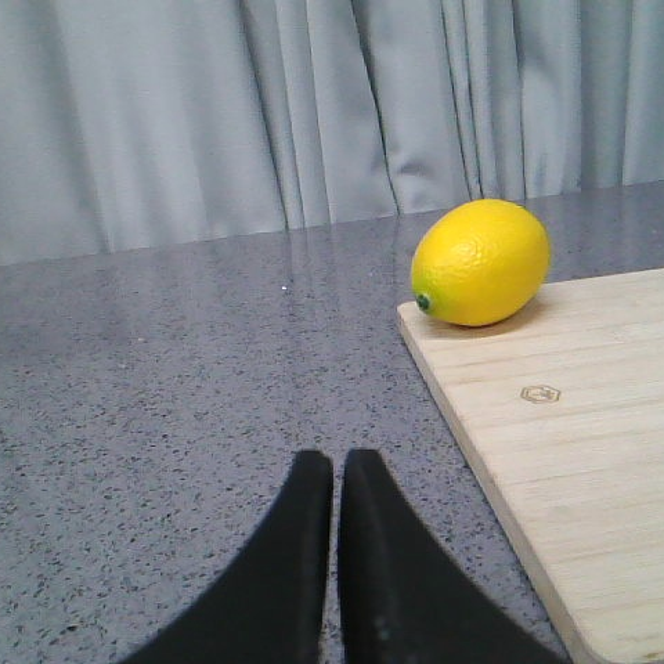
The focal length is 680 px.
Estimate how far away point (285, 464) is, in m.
0.31
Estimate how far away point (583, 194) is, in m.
0.74
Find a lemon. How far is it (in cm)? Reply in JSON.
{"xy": [483, 262], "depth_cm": 34.9}
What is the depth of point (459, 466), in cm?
29.0
